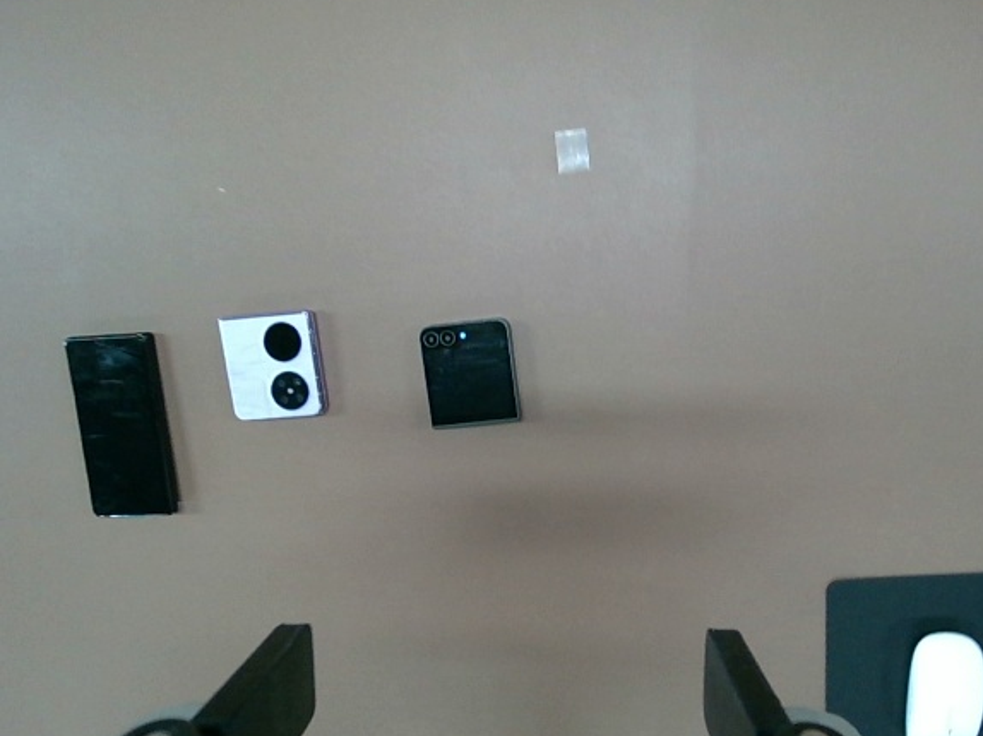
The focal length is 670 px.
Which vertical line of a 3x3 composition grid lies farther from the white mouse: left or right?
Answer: left
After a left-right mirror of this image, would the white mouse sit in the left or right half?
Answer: left
